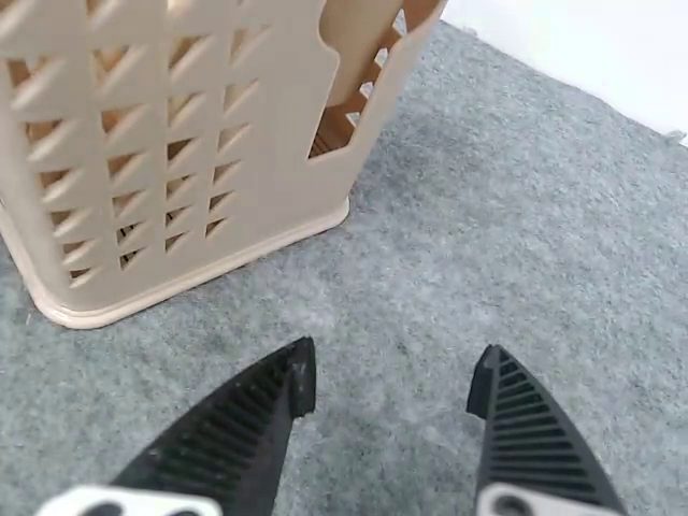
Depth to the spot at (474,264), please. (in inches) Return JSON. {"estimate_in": 9.4}
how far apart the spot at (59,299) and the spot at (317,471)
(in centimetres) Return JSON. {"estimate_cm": 11.0}
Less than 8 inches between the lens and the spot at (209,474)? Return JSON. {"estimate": true}
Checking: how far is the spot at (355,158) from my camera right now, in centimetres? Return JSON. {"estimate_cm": 20.7}
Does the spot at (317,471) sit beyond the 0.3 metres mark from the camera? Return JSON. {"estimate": false}
